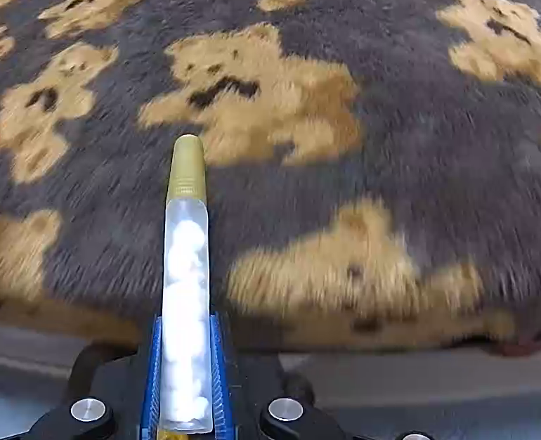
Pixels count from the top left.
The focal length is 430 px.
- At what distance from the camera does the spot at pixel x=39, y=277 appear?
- I'd estimate 18.0cm.
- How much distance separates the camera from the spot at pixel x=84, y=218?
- It's about 19.0cm away.
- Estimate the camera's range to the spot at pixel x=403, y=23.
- Maybe 24.9cm.
